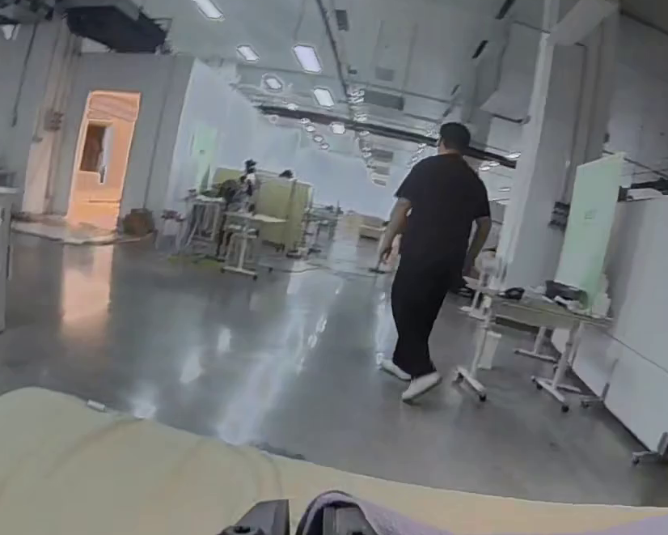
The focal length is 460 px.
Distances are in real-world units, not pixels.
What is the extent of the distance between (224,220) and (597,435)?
5.160 metres

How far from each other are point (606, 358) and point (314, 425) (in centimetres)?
274.1

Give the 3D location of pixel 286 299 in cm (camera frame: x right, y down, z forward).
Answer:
(-49.7, 33.8, 480.5)

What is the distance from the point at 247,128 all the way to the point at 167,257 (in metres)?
2.905

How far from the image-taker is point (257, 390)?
2479 millimetres

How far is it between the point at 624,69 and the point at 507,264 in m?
3.690

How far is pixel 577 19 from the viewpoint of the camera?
3.822m

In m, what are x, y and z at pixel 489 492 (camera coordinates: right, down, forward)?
(0.711, 0.999, 1.829)

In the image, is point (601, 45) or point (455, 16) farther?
point (455, 16)

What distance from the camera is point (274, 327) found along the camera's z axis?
3.786m

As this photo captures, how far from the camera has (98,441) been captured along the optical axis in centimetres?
85.2

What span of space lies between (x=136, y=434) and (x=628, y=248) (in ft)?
13.110

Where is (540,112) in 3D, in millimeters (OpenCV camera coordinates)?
(2785, -2128, 5647)

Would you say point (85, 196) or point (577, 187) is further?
point (85, 196)

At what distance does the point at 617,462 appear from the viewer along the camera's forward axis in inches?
91.19

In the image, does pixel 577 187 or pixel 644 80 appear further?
pixel 644 80

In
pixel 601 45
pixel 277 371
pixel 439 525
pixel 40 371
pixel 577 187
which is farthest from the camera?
pixel 601 45

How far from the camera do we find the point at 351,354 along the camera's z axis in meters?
3.493

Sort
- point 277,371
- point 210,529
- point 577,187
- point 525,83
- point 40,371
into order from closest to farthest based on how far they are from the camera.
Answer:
point 210,529 → point 40,371 → point 277,371 → point 577,187 → point 525,83

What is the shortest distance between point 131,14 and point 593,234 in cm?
635.9

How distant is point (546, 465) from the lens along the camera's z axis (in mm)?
2166

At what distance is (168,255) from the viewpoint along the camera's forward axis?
5.745m

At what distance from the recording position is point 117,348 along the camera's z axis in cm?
256.4
